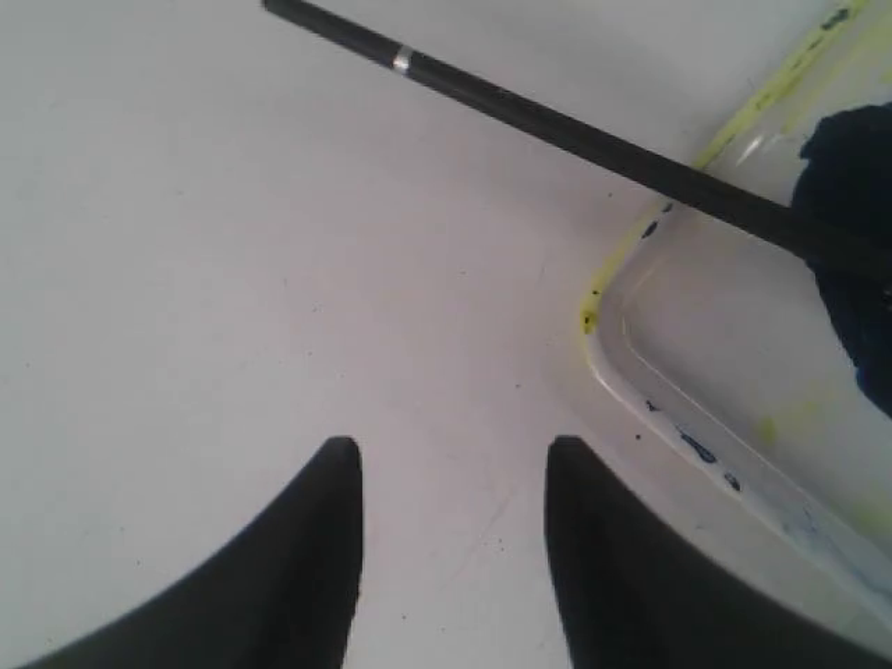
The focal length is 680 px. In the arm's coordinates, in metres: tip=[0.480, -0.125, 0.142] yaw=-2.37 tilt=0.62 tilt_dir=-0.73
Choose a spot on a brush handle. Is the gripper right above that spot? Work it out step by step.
Brush handle: pixel (823, 244)
Spot straight below the gripper: (467, 487)
Gap right in the picture ≈ 0.128 m
Gap up in the picture ≈ 0.085 m
Picture right, in the arm's axes = (cos(yaw), sin(yaw)) = (cos(-2.37), sin(-2.37)) = (-0.717, -0.697)
Picture up, in the arm's axes = (-sin(yaw), cos(yaw)) = (0.697, -0.717)
Move = gap right × picture right + gap up × picture up = 0.128 × (-0.717, -0.697) + 0.085 × (0.697, -0.717) = (-0.033, -0.150) m
Target = tip + move = (0.480, -0.125) + (-0.033, -0.150) = (0.447, -0.275) m
Length of the move = √((-0.033)² + (-0.150)²) = 0.154 m
Lined up (within 0.02 m)? 0.154 ≥ 0.02, so no
